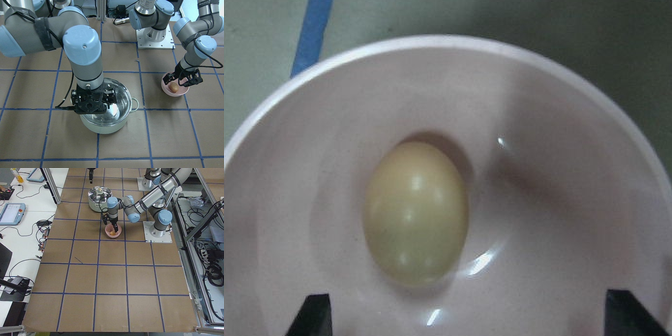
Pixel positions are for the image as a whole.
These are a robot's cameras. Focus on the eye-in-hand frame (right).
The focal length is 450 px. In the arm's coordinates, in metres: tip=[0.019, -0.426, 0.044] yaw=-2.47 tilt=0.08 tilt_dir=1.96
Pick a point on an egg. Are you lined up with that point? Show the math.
Egg: pixel (415, 214)
Spot straight below the gripper: (460, 254)
Error right in the image ~ -0.018 m
Error up in the image ~ 0.029 m
Image right, in the arm's axes = (cos(yaw), sin(yaw)) = (cos(-2.47), sin(-2.47)) = (-0.783, -0.622)
Image up, in the arm's axes = (-sin(yaw), cos(yaw)) = (0.622, -0.783)
Move = error right * image right + error up * image up = -0.018 * (-0.783, -0.622) + 0.029 * (0.622, -0.783) = (0.032, -0.012) m
New position = tip + move = (0.019, -0.426) + (0.032, -0.012) = (0.051, -0.438) m
Distance to move = sqrt(0.032**2 + (-0.012)**2) = 0.034 m
Lined up (within 0.02 m)? 0.034 >= 0.02, so no
